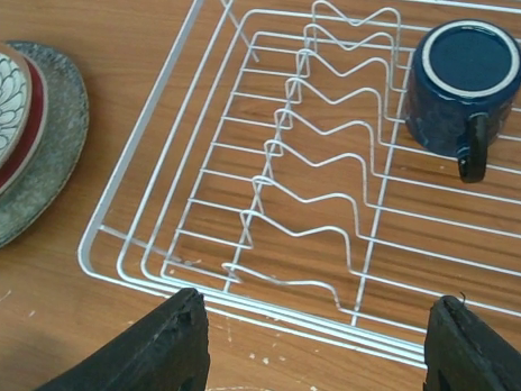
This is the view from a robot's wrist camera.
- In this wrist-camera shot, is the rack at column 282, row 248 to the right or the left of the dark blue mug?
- left
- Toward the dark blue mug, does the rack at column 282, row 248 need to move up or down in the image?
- up
